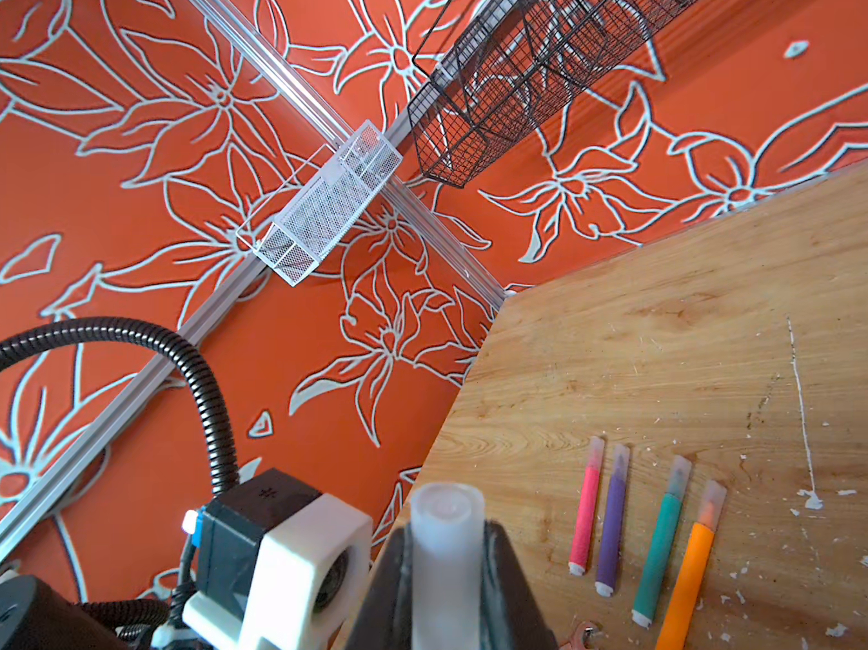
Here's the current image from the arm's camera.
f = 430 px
Along the gripper's pointing direction, the pink pen at (580, 547) lies ahead of the fingertips by 207 mm.
Depth aside, aligning with the yellow pen at (670, 641) needs a move of 163 mm to the right and 259 mm down.
For the fingertips to be even with the yellow pen at (670, 641), the arm must advance 112 mm.
In the photo, the pink pen at (580, 547) is found to the right of the gripper.
